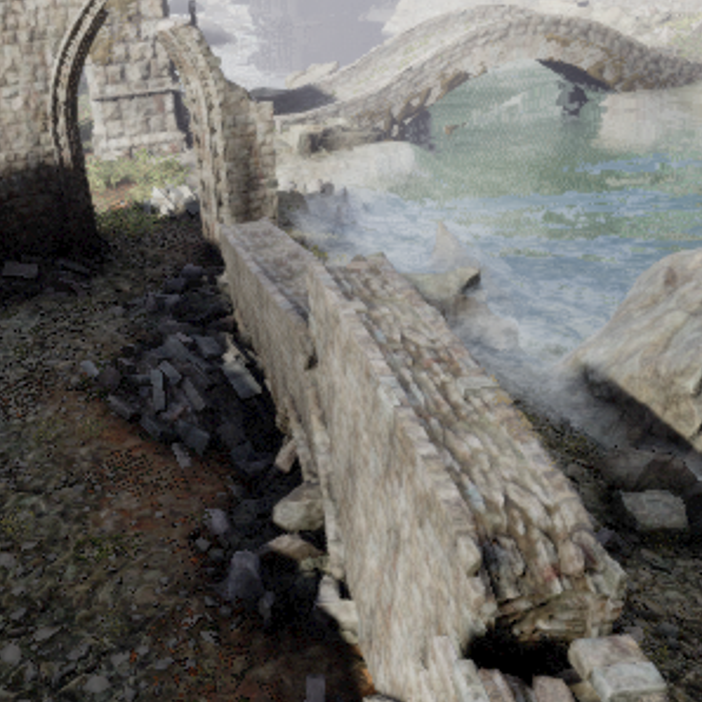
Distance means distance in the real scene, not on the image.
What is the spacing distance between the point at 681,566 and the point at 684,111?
27676mm

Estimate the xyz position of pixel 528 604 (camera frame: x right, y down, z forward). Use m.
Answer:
(0.95, 1.42, 4.60)

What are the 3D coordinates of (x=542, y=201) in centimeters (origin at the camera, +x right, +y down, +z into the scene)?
(629, -517, 2754)

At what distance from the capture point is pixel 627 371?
13.2 m

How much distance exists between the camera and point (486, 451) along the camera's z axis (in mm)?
5288

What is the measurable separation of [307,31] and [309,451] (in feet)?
251

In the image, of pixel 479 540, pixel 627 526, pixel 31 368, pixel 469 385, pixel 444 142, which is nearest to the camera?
pixel 479 540

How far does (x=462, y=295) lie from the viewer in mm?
16998

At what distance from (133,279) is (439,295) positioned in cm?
687

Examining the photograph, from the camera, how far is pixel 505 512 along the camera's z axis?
15.8ft

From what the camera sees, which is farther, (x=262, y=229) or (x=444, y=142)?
(x=444, y=142)

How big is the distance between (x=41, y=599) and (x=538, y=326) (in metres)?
13.5

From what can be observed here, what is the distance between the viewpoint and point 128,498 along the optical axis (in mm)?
9009

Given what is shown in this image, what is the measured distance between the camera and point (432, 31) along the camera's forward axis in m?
33.4

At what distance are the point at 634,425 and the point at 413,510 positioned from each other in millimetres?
8421

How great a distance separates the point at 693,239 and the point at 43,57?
1903cm

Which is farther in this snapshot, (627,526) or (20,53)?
(20,53)

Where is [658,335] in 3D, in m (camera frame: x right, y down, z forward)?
(4.84, -0.28, 13.58)

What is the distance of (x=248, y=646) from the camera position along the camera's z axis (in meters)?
7.01

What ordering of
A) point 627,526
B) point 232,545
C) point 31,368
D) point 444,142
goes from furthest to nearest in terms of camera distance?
point 444,142 > point 31,368 > point 627,526 > point 232,545

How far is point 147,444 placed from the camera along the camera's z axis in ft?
33.4

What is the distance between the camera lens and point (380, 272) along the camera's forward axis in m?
7.91

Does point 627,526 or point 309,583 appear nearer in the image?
point 309,583
